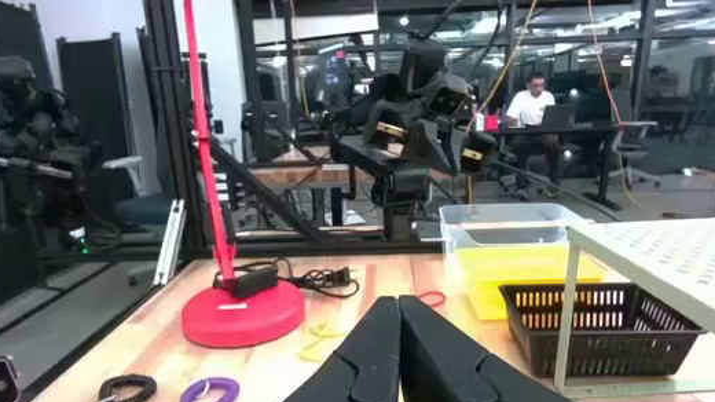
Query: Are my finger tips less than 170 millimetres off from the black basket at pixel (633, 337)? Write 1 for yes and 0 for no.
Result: 0
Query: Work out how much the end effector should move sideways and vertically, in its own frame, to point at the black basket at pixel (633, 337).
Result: right 226 millimetres, down 157 millimetres
